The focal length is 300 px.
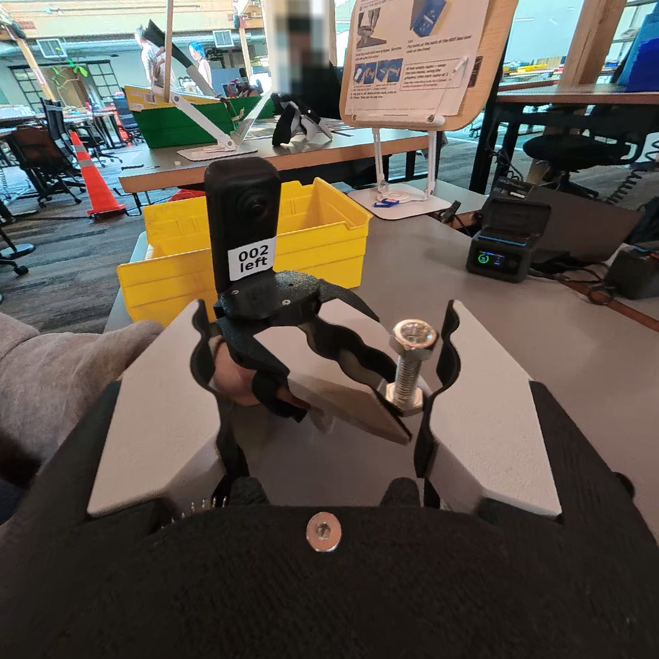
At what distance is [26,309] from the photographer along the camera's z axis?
1749 millimetres

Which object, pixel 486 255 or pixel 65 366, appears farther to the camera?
pixel 486 255

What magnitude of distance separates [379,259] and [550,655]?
0.476m

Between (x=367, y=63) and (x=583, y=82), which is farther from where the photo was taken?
(x=583, y=82)

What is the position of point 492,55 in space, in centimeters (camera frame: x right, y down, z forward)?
(25.2, -42.4, 45.7)

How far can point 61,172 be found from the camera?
3.446 metres

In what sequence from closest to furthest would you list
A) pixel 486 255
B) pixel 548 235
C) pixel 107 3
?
pixel 486 255, pixel 548 235, pixel 107 3

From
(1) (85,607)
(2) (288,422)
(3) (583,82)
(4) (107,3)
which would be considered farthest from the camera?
(4) (107,3)

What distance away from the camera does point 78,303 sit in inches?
69.48

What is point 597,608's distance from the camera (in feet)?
0.152

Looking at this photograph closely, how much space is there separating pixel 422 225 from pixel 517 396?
557mm

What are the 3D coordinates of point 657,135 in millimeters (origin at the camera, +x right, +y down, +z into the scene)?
(2493, -1476, 2277)

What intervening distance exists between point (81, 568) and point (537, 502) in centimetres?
8.1

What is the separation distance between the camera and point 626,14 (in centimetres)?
305.6

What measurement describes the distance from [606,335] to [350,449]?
11.74 inches

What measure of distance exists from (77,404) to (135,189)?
58.4 centimetres

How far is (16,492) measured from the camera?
0.199 m

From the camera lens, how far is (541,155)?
2014mm

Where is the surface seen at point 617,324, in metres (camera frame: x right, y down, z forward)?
(0.313, -0.005, 0.330)

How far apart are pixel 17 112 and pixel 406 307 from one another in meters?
6.923

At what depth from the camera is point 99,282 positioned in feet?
6.414

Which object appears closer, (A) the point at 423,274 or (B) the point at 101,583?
(B) the point at 101,583

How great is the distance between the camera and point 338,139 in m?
0.811
